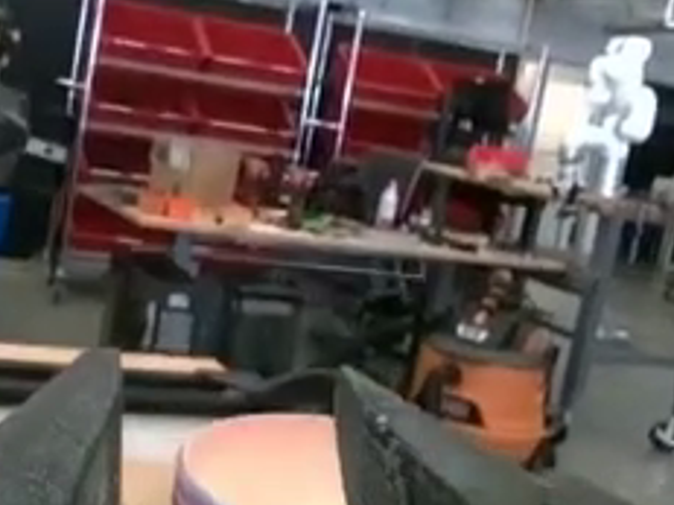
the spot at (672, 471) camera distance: 356cm
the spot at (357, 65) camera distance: 419cm
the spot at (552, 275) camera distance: 357cm
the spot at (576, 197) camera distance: 351cm
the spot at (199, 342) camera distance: 297cm
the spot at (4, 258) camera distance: 379cm
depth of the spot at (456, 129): 416cm
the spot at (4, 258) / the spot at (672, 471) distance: 261cm
